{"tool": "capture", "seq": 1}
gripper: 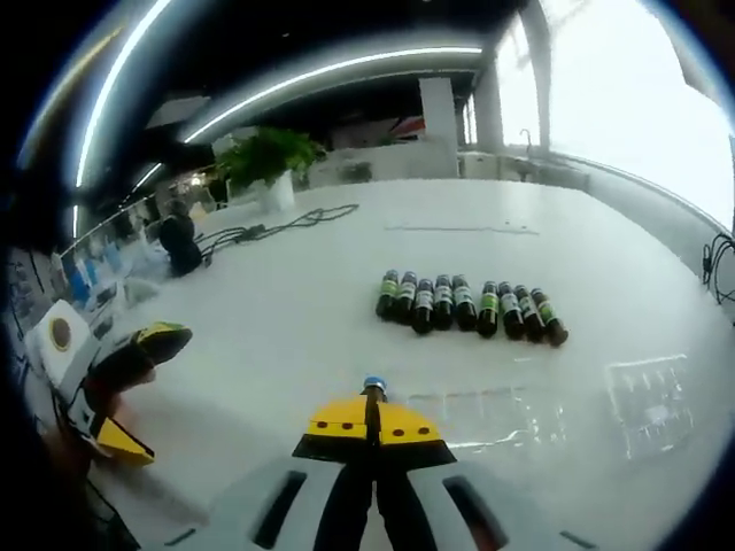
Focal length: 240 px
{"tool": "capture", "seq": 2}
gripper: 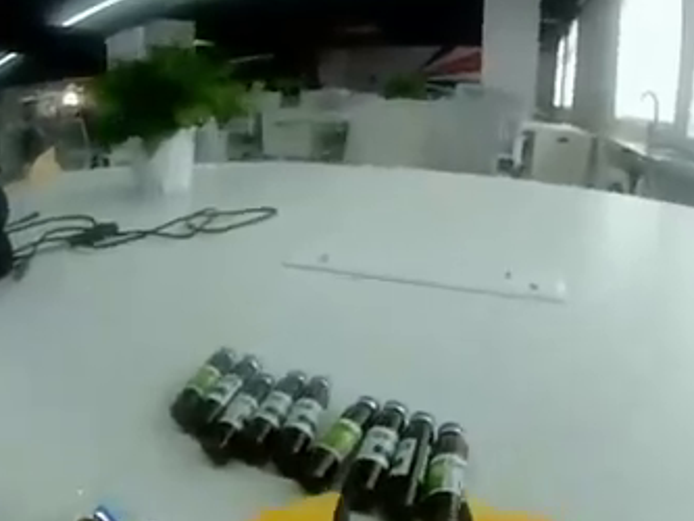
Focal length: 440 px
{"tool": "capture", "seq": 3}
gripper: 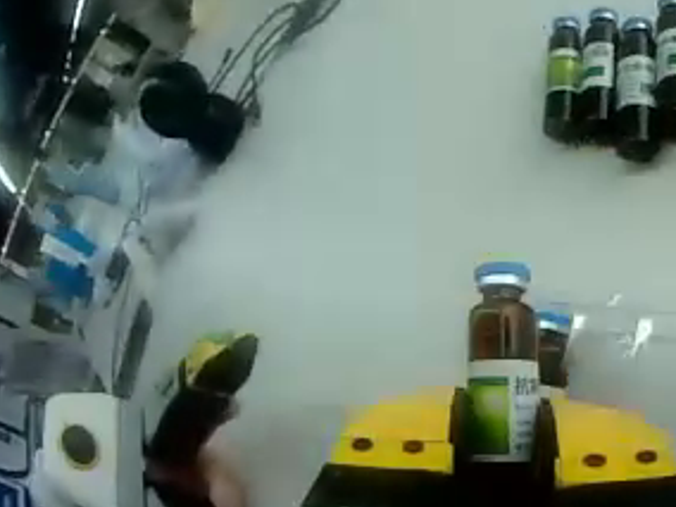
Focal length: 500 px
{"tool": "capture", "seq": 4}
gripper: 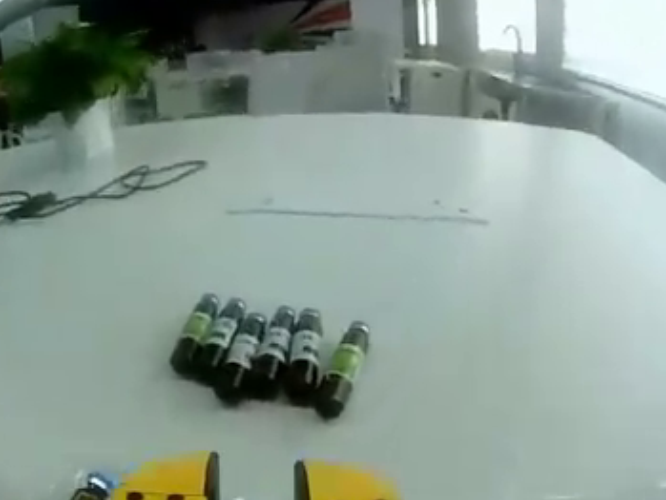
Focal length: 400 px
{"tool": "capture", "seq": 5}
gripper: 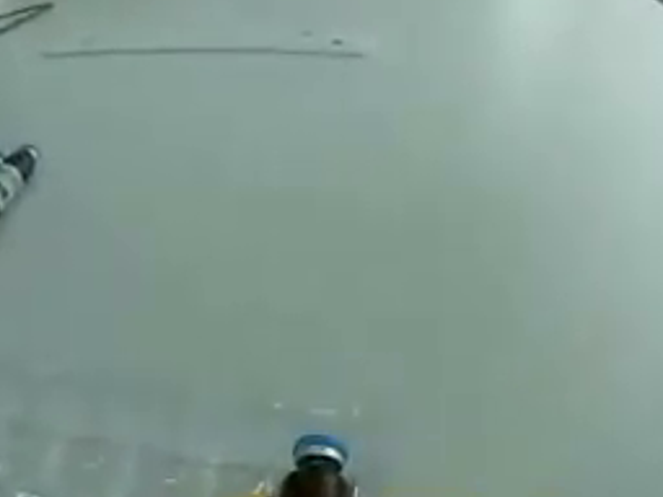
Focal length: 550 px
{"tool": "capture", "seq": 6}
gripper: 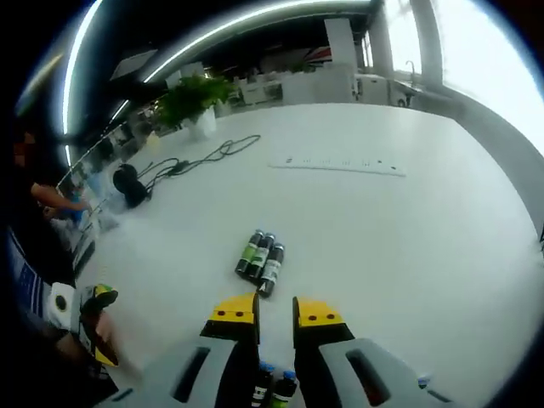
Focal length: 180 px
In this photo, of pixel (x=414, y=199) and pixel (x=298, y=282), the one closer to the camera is pixel (x=298, y=282).
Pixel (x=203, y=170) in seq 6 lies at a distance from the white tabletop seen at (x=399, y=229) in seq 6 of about 48.5 cm.
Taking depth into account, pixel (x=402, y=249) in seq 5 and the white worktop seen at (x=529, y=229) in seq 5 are 6.3 cm apart.
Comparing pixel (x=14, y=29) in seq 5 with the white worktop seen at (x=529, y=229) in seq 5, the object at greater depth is pixel (x=14, y=29) in seq 5.
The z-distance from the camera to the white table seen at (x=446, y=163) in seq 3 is 27.0 cm.
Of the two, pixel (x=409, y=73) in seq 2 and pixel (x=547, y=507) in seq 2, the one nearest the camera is pixel (x=547, y=507) in seq 2.
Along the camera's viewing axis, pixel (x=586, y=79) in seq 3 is 18.5 cm out.
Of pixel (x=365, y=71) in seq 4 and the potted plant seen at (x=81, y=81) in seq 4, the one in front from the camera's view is the potted plant seen at (x=81, y=81) in seq 4.
